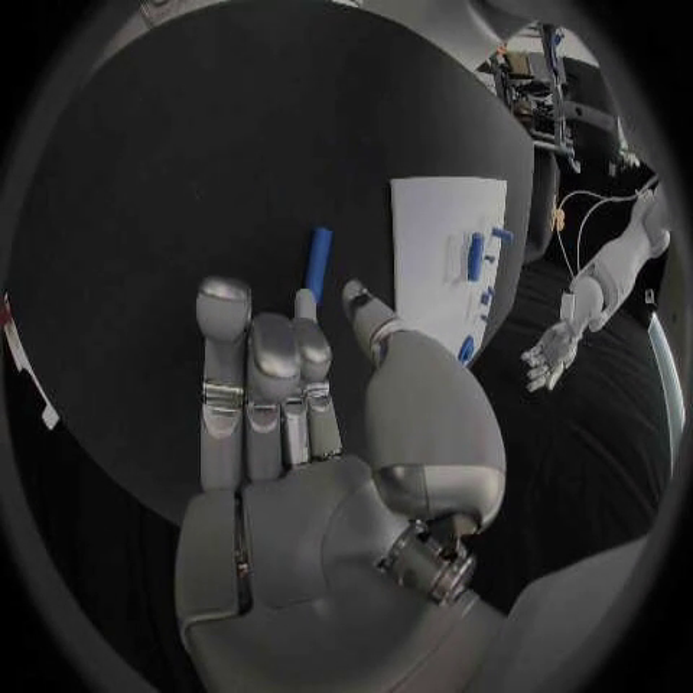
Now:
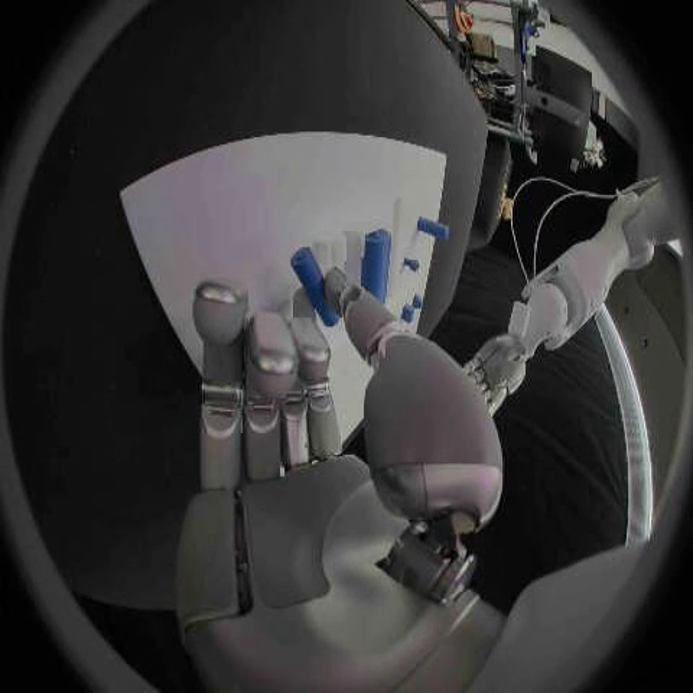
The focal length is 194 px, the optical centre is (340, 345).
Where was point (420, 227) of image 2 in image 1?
[494, 233]
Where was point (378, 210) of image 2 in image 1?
[473, 220]
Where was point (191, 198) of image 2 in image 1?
[412, 195]
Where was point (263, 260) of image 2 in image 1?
[430, 236]
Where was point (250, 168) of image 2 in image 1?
[431, 189]
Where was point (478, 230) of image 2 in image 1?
[534, 242]
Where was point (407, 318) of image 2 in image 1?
[485, 301]
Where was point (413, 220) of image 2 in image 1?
[490, 228]
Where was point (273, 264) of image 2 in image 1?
[433, 240]
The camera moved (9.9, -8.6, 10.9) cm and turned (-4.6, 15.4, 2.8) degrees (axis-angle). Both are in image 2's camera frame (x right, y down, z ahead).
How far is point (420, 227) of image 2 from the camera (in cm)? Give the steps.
Same point in image 1: (494, 233)
Lens distortion: too large to triangulate
Estimated depth ~ 22.6 cm
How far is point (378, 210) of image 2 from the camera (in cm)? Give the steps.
Same point in image 1: (473, 220)
Lens distortion: too large to triangulate
Estimated depth ~ 17.4 cm
